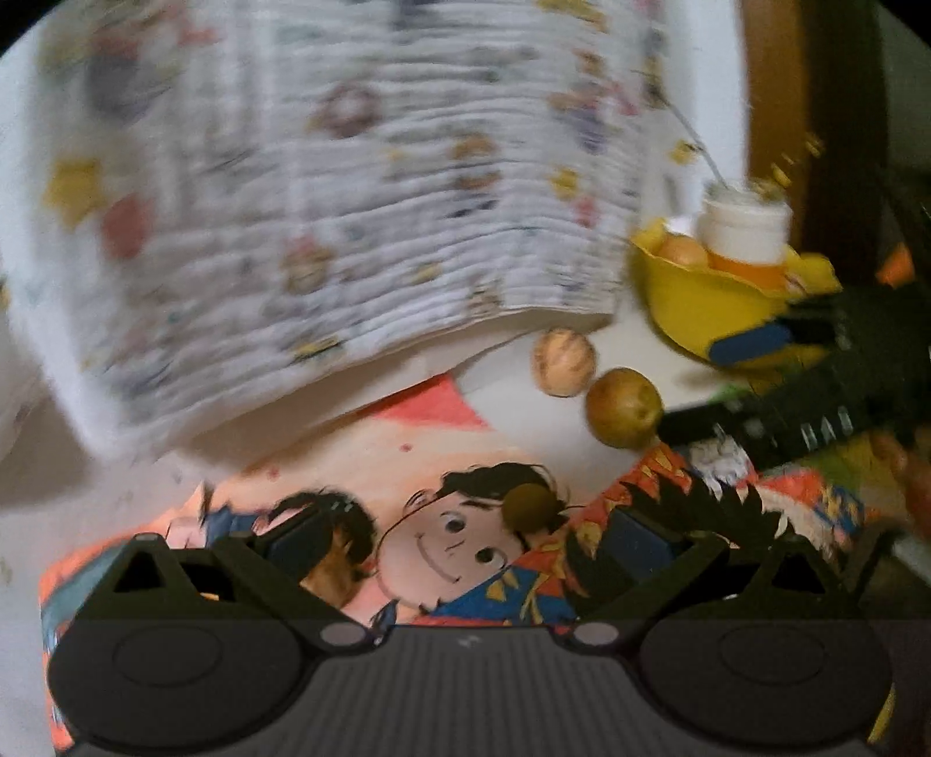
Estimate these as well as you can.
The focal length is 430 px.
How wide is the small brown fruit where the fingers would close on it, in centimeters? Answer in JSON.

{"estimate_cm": 3.3}

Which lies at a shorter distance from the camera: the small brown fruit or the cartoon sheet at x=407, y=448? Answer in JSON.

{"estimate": "small brown fruit"}

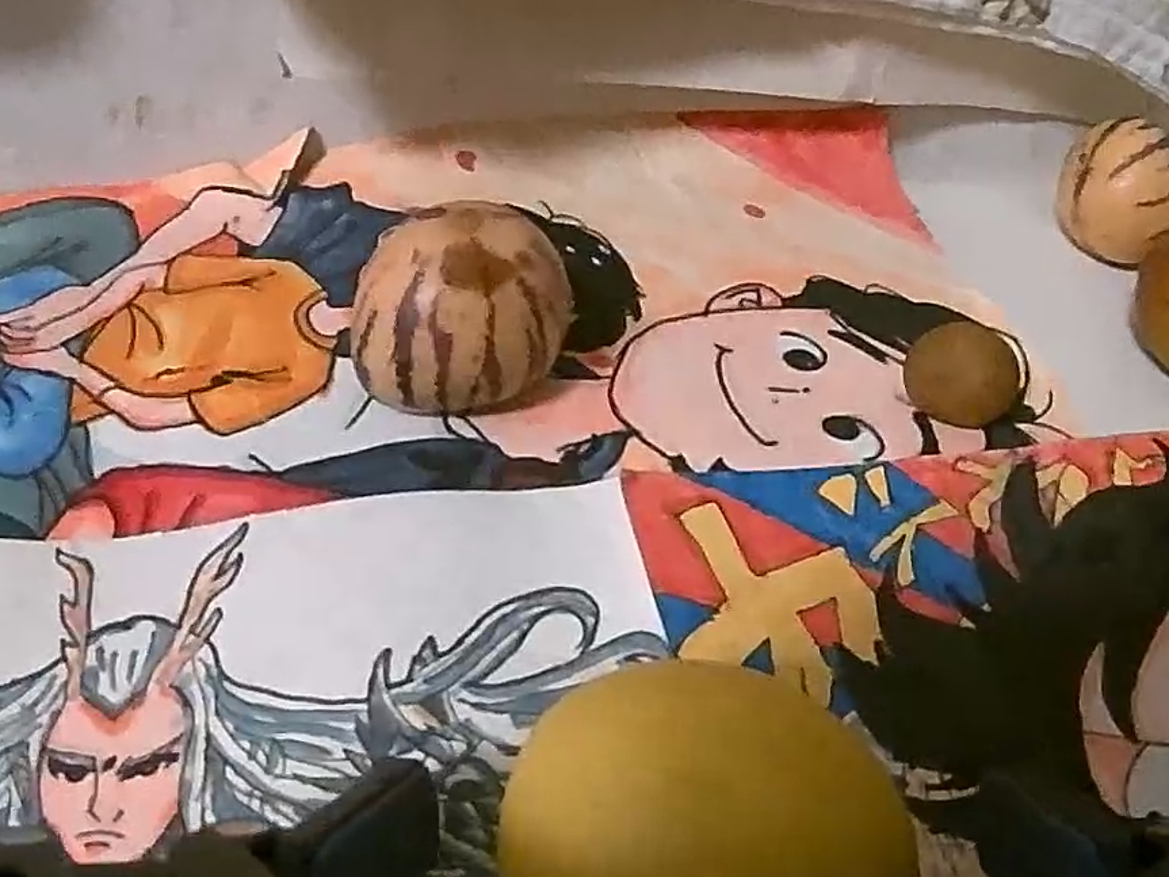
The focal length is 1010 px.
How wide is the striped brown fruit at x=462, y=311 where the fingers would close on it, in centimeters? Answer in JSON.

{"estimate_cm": 5.0}

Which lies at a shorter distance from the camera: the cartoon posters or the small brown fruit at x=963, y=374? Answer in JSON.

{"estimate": "cartoon posters"}

